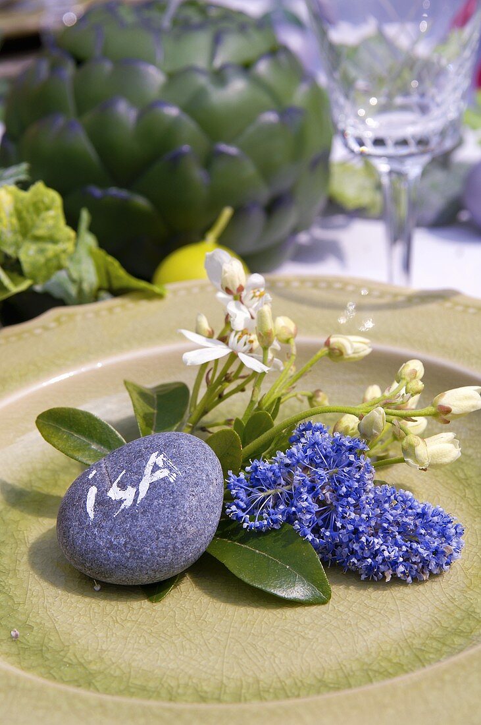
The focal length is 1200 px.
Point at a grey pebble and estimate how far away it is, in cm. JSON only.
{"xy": [143, 510], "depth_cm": 38.2}
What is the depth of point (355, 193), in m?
0.738
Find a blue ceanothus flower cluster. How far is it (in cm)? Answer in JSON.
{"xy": [345, 509], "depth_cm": 38.2}
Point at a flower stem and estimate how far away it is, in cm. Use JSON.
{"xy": [296, 420], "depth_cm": 39.2}
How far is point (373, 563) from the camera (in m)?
0.379
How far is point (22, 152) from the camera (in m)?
0.611
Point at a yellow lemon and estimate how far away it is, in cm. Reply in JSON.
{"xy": [194, 256], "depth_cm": 58.9}
